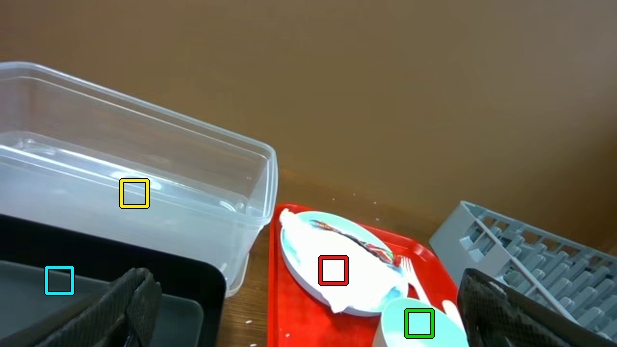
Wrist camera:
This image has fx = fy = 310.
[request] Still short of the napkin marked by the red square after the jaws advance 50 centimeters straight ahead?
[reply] No
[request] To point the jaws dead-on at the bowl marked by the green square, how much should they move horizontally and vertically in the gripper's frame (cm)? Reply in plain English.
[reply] I'd say 12.4 centimeters to the right and 23.2 centimeters down.
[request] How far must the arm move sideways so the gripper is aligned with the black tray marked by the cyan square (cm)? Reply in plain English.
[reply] 21.0 centimeters to the left, roughly.
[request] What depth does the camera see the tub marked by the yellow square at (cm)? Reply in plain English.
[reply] Roughly 24.7 centimeters from the viewpoint.
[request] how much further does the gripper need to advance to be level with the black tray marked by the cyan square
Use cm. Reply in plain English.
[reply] Estimated 12.4 centimeters.
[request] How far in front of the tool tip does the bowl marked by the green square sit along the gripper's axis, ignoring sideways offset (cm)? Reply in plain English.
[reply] The bowl marked by the green square: 16.9 centimeters.
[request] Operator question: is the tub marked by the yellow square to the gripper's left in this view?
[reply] Yes
